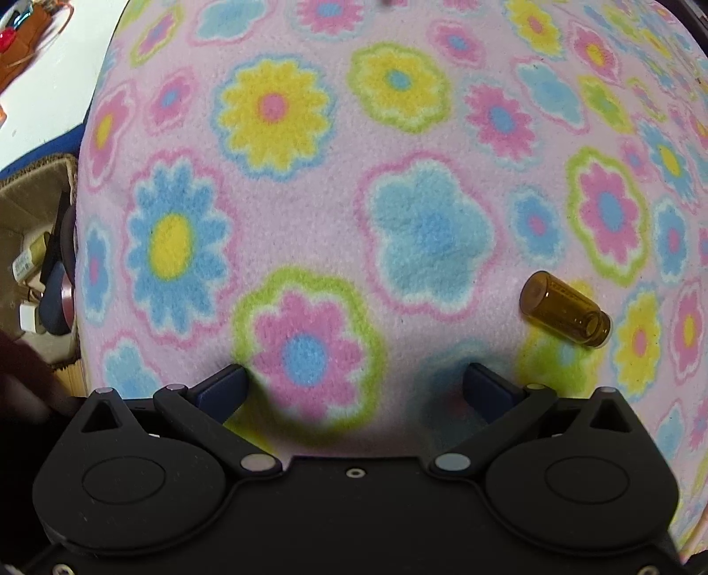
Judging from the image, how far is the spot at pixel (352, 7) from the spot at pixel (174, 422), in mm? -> approx. 214 mm
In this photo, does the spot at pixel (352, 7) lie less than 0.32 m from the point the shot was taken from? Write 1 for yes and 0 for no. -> 1
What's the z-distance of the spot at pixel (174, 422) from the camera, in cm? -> approx. 7.3 cm
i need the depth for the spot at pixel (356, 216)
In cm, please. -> approx. 13.3 cm
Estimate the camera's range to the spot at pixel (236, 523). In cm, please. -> approx. 4.3 cm
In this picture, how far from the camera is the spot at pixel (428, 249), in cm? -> approx. 13.5 cm
